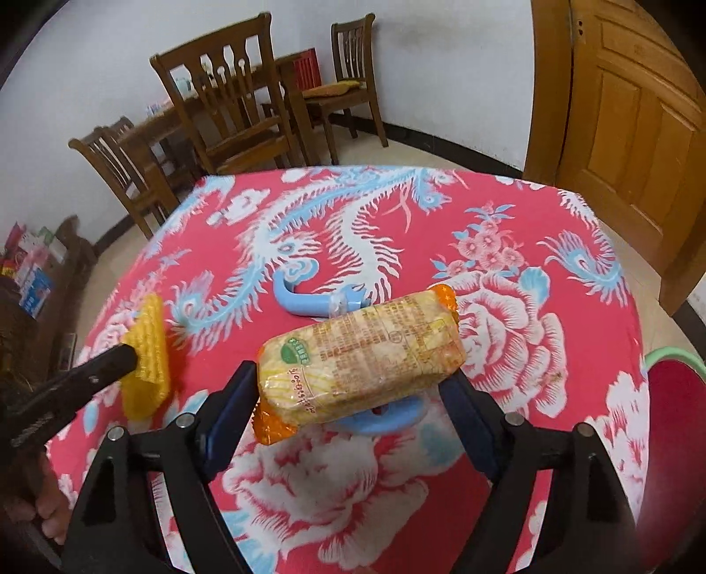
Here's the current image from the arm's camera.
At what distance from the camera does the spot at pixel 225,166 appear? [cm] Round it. 86 centimetres
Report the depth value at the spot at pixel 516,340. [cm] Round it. 15 centimetres
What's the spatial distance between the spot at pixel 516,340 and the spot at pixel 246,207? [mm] 313 millimetres
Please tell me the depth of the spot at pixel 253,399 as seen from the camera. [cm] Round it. 10 centimetres
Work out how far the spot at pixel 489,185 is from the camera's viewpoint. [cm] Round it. 26 centimetres
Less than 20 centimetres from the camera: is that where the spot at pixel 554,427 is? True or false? true
